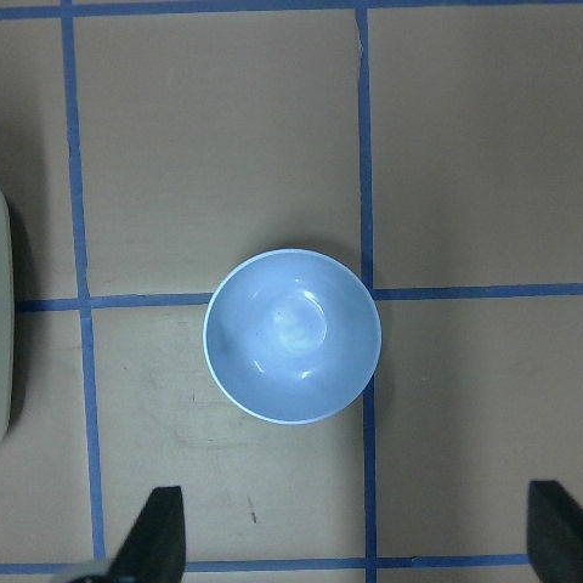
**Question:** how far forward must the claw go to be level with the blue bowl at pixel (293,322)
**Answer:** Approx. 12.6 inches.

**Question:** Figure out whether the blue bowl lies left or right of the hand.
**Answer:** Left.

